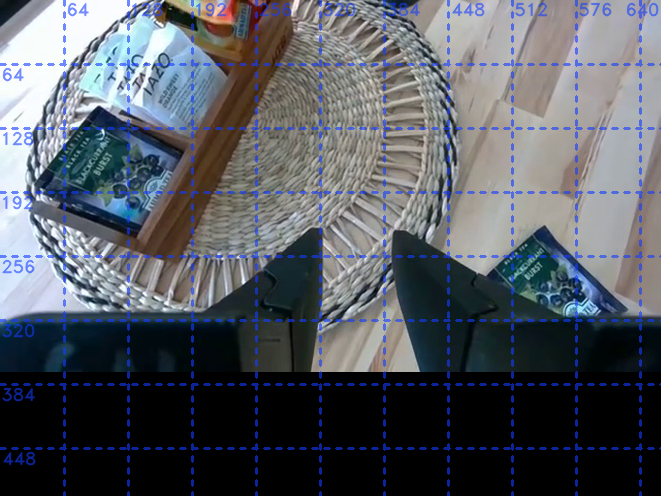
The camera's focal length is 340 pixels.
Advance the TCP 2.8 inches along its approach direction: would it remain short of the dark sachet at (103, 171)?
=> Yes.
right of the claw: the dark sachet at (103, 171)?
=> No.
